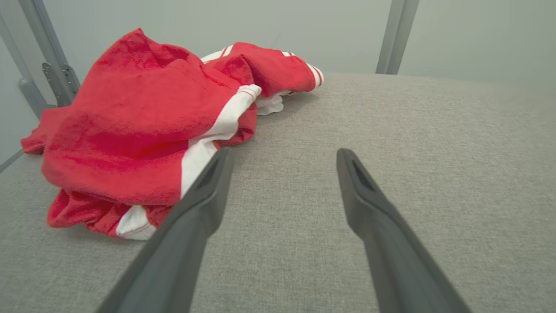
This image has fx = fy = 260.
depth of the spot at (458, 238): 18.9 cm
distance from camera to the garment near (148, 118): 18.6 cm
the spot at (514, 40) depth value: 67.3 cm
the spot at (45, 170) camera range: 16.5 cm
